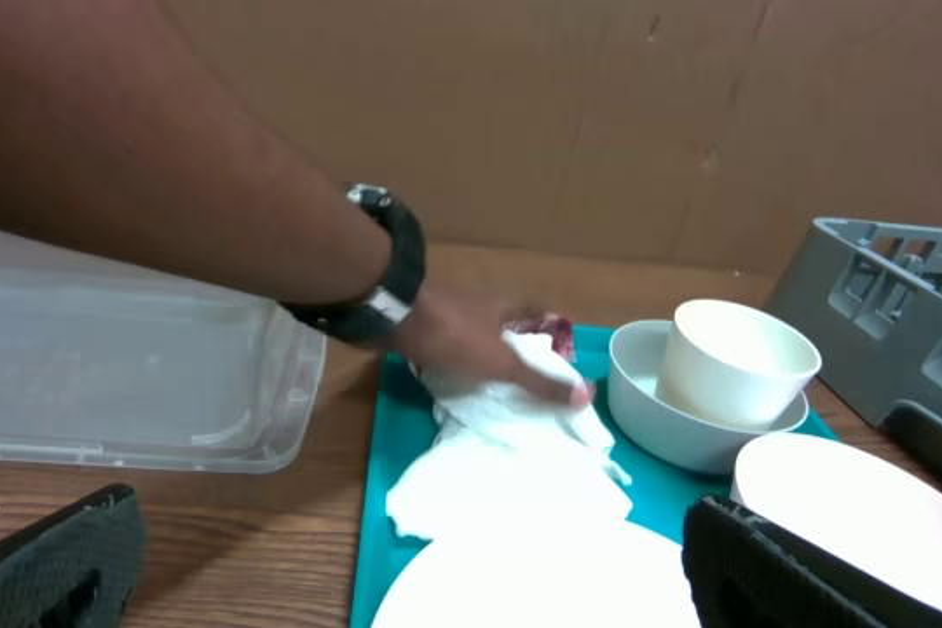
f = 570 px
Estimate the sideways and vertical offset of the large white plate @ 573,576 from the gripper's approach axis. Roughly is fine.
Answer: Right 74mm, then down 155mm.
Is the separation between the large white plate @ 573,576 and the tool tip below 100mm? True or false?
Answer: False.
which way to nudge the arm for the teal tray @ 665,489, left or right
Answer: Right.
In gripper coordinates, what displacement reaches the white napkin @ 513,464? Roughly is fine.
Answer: Right 54mm, then down 139mm, then forward 174mm.
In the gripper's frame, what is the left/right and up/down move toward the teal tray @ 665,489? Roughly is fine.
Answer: Right 145mm, then down 163mm.
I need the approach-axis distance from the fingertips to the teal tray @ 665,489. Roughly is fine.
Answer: 180mm.
